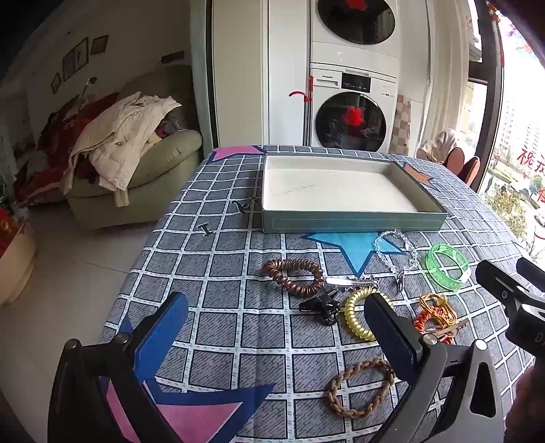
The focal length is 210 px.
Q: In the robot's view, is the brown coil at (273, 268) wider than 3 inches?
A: No
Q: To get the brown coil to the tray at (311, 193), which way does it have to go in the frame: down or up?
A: Up
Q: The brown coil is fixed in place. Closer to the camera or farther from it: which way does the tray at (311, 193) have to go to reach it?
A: Closer
